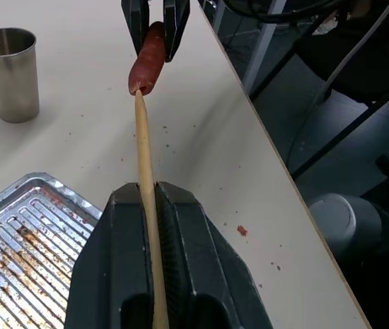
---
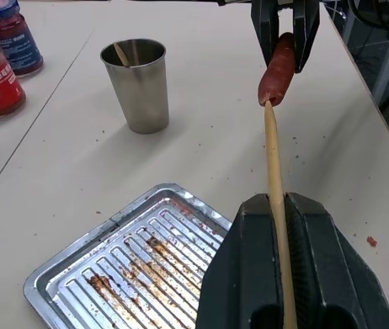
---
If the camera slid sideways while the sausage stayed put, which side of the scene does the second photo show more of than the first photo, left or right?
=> left
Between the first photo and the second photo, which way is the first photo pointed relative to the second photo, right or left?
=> right
